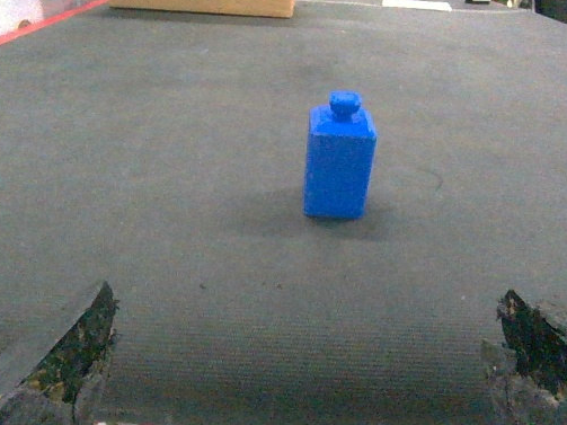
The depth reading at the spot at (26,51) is 28.7 inches.
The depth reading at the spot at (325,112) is 13.1 inches.
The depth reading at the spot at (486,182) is 16.4 inches.
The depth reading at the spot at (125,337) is 9.9 inches.
